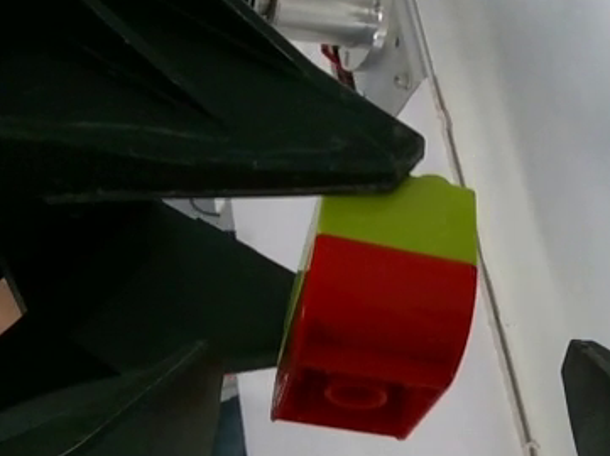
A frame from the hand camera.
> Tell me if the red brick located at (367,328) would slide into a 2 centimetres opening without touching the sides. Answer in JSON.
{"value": false}
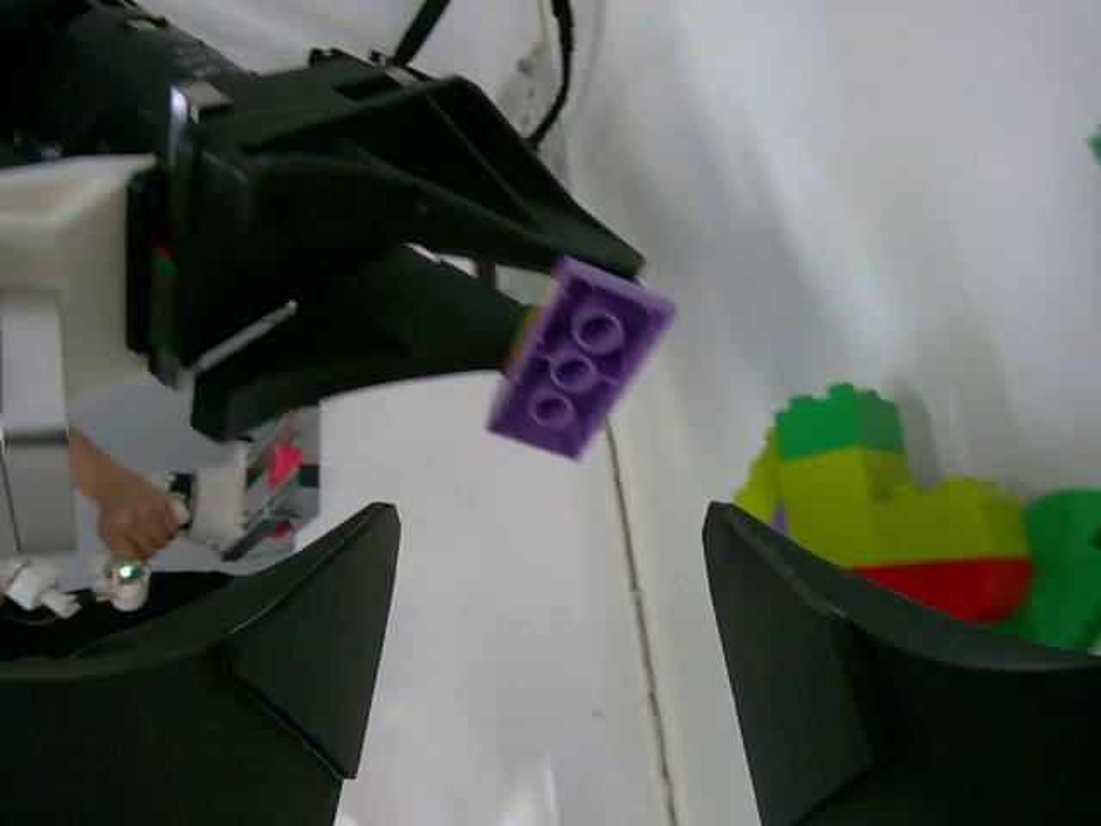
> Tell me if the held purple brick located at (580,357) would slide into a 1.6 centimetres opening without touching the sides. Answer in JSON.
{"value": false}
